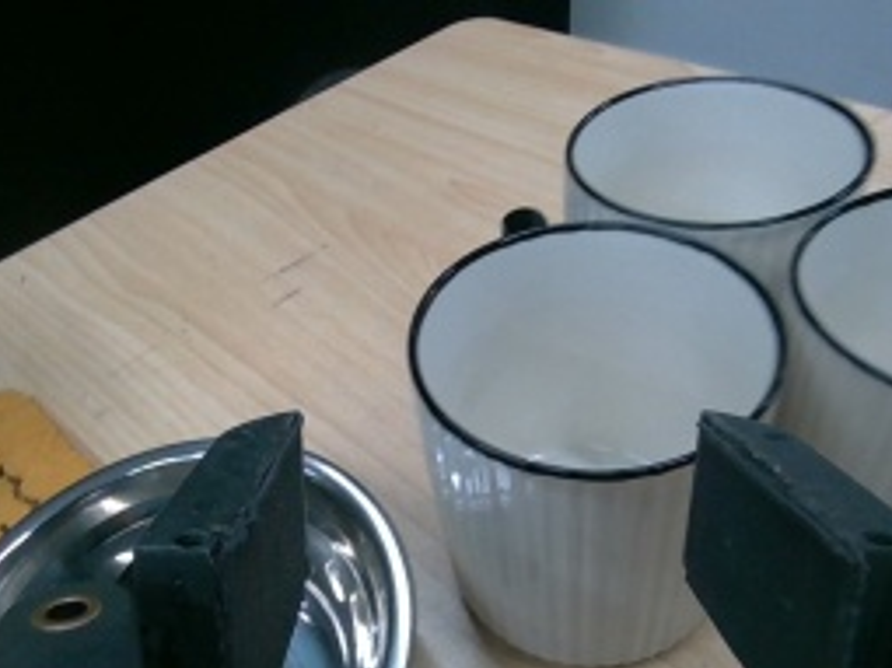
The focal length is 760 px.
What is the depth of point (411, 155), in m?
0.439
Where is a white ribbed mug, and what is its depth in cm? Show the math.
Position in the image: (592, 330)
Edges: (502, 638), (635, 229)
Apparent size = √((635 − 502)² + (638 − 229)²) = 430 px
Actual size ≈ 11.9 cm
Depth = focal length × actual size / apparent size = 760 × 11.9 / 430 = 21.0 cm
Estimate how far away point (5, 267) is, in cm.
42.0
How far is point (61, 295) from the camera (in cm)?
39.2
